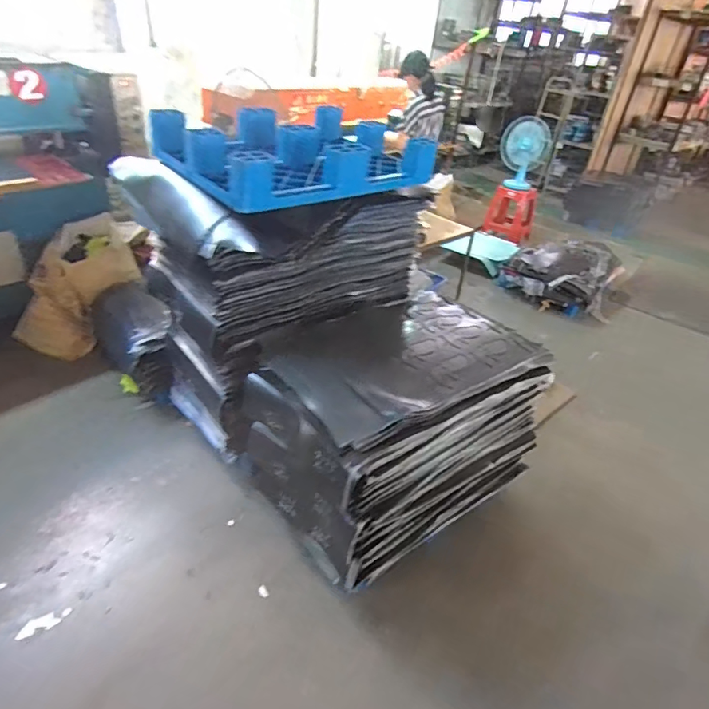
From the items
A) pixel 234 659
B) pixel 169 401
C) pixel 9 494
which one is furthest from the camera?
pixel 169 401

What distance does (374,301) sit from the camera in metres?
2.01

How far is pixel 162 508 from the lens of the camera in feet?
6.11

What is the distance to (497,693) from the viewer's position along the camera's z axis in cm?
141.5

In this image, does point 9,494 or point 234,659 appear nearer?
point 234,659

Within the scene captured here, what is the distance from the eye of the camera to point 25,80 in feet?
6.98

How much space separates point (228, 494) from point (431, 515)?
81.0 cm

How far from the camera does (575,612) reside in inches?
66.69

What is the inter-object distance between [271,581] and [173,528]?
0.44 m

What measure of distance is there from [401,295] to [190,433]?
1126 millimetres

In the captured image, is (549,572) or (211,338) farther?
(549,572)

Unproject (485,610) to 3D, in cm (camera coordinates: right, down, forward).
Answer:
(43.8, 85.8, 161.1)

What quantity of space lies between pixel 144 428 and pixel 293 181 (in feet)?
4.53

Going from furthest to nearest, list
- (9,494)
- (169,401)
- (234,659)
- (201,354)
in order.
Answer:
(169,401)
(9,494)
(201,354)
(234,659)

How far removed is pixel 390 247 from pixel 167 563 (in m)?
1.45

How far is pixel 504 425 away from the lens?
1749 mm

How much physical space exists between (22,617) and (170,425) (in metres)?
0.90

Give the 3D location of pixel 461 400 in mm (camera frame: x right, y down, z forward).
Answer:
(342, 146, 1529)

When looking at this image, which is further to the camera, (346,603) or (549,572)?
(549,572)

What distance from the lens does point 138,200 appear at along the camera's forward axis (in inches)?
63.22

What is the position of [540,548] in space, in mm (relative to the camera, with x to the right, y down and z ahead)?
(807, 845, 2088)

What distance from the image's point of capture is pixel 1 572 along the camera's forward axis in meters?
1.64

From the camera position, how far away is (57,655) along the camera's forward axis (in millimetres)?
1428
